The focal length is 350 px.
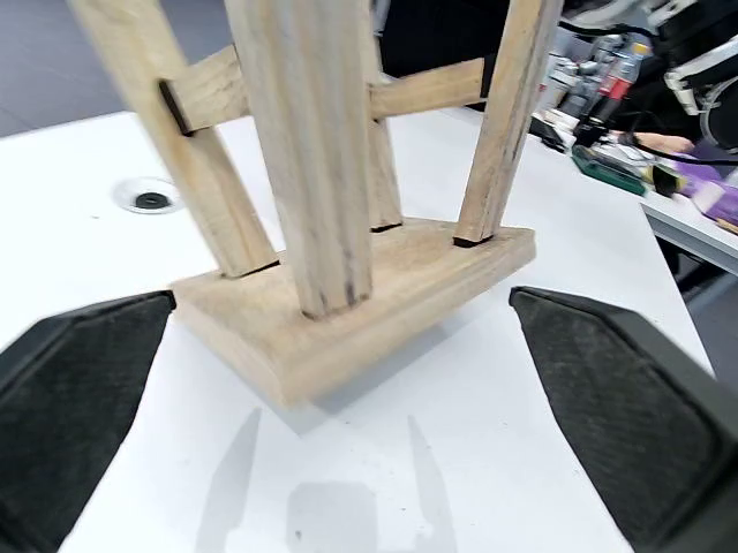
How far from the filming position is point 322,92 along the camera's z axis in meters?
0.11

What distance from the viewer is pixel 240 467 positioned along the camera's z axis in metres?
0.19

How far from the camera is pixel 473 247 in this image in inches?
8.53

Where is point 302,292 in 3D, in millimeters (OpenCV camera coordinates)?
(-27, 0, 145)

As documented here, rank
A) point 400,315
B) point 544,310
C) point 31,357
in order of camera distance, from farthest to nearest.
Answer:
point 400,315, point 544,310, point 31,357

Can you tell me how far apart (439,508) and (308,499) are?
2.92 inches

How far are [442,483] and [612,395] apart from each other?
0.572 feet

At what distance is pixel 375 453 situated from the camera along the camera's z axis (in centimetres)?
20.9

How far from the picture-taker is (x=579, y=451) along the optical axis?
0.231 feet

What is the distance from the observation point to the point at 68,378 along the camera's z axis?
0.06 meters

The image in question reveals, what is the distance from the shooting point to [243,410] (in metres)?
0.21

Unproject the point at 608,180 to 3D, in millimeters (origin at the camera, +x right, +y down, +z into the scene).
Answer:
(530, -243, 766)

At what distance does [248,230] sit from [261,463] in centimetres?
13.4

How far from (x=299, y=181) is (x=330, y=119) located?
23 millimetres

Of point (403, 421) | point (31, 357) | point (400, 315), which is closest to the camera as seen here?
point (31, 357)

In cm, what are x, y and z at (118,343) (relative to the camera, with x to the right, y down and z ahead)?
(-5.4, 1.2, 7.7)

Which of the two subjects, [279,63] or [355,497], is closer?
[279,63]

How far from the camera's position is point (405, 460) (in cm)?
21.1

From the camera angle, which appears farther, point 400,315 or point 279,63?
point 400,315

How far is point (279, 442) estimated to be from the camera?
19.9cm

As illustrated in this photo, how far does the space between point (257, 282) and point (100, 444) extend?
0.456 feet

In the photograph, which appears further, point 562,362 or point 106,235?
point 106,235

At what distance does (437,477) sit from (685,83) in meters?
0.38
